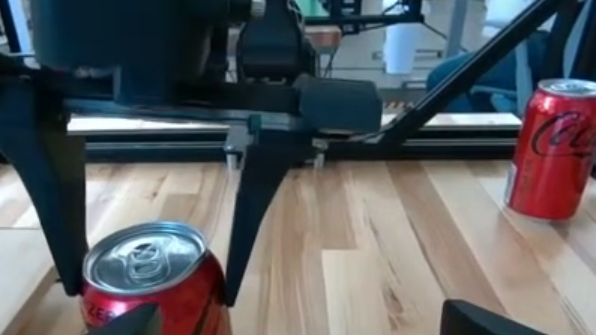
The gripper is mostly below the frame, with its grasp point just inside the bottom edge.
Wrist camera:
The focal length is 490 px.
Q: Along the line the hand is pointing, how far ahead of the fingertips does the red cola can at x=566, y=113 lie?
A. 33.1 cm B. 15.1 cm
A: A. 33.1 cm
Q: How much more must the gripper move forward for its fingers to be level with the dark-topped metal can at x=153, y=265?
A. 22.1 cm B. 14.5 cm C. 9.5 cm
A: C. 9.5 cm
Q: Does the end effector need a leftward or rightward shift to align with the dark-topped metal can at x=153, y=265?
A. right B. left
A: B. left
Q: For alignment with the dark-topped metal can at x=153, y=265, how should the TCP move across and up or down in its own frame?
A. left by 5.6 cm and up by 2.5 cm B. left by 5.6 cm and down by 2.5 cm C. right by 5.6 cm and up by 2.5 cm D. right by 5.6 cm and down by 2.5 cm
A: B. left by 5.6 cm and down by 2.5 cm
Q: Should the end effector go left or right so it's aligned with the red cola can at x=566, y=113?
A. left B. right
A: B. right
